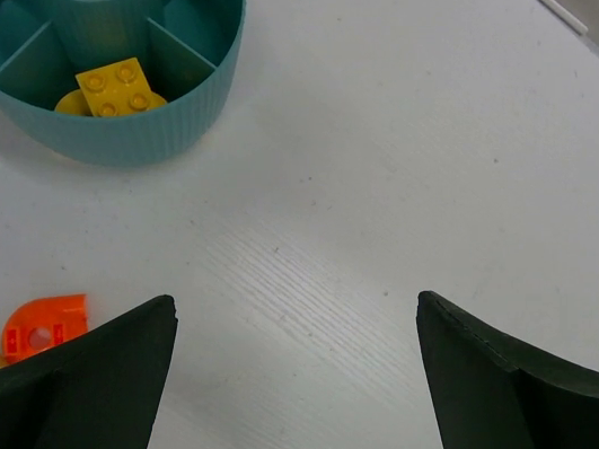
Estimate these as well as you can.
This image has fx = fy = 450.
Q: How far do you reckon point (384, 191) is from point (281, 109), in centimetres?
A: 9.9 cm
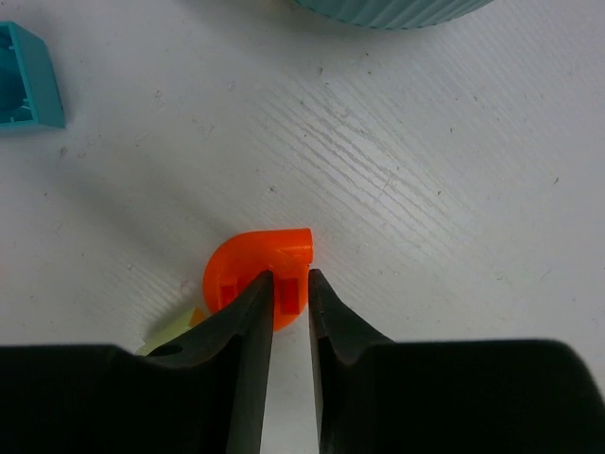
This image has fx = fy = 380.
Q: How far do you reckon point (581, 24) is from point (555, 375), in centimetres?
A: 19.8 cm
